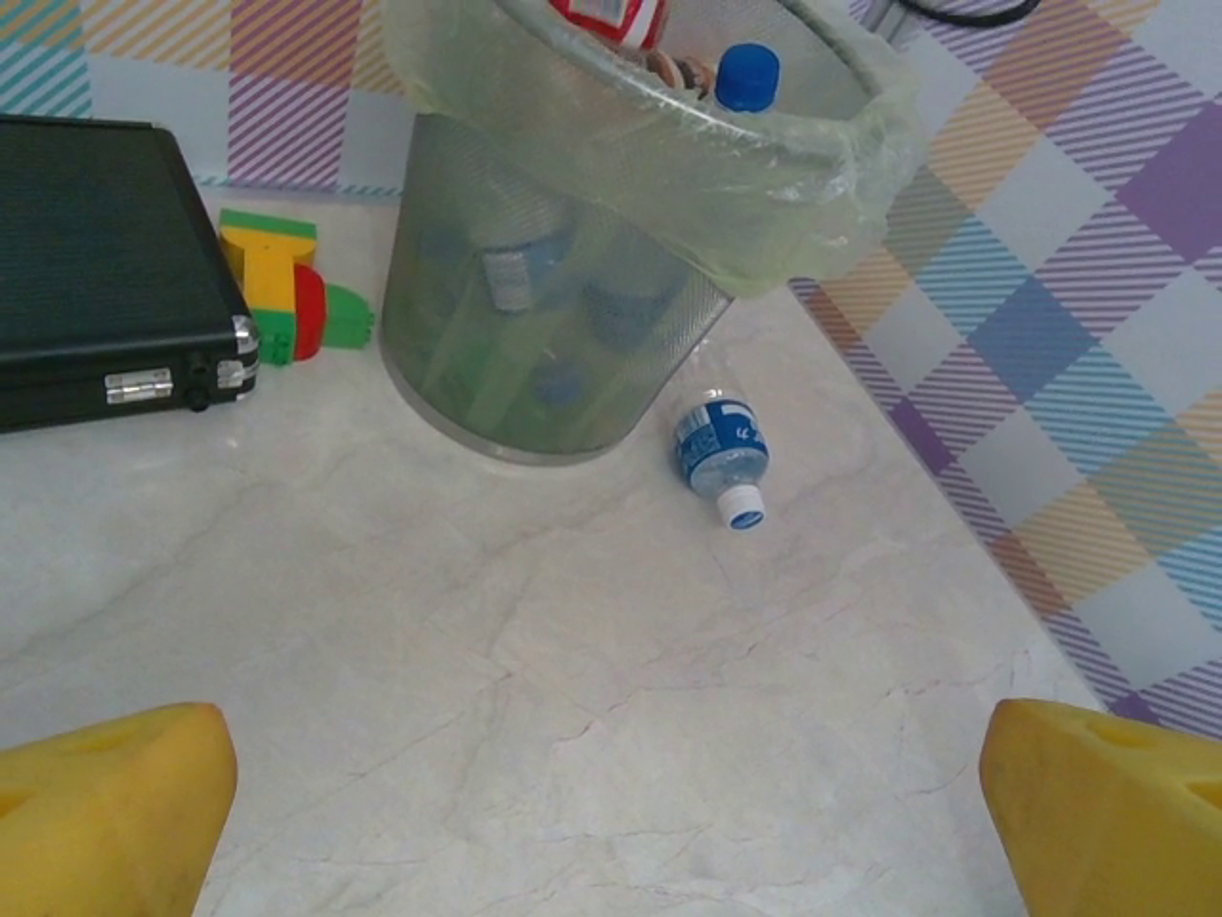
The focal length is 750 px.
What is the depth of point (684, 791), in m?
0.43
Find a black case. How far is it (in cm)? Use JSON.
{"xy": [125, 316], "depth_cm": 39.9}
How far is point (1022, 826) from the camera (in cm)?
8.6
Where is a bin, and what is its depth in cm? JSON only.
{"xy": [592, 211], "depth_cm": 36.2}
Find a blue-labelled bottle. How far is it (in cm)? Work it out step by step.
Position in the image: (718, 440)
Endpoints: (677, 453), (756, 424)
Span in the image = √((756 − 677)² + (453 − 424)²) = 84 px
True span ≈ 6.2 cm
Distance from the camera = focal length × true span / span in the image = 750 × 6.2 / 84 = 55.4 cm
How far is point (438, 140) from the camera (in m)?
0.39
